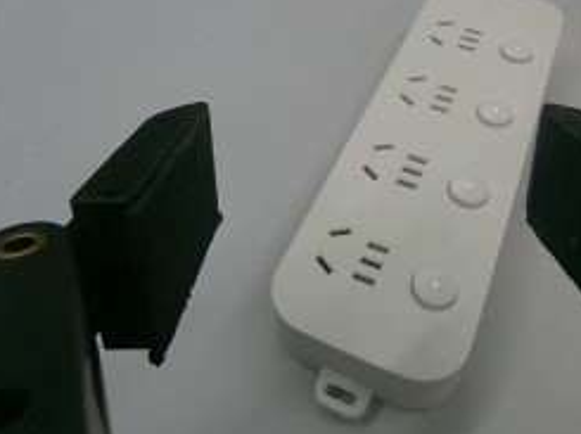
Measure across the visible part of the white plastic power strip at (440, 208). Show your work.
Actual size ≈ 6.6 cm
Edge pixels: (331, 176), (504, 227)
Apparent size = √((504 − 331)² + (227 − 176)²) = 180 px
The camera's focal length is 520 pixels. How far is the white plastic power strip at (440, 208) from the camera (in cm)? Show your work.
Distance from the camera = focal length × actual size / apparent size = 520 × 6.6 / 180 = 19.1 cm
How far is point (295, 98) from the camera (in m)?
0.269
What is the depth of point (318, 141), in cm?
25.0
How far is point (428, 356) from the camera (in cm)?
15.7
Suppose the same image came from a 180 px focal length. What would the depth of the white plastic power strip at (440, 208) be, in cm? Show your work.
Distance from the camera = focal length × actual size / apparent size = 180 × 6.6 / 180 = 6.6 cm
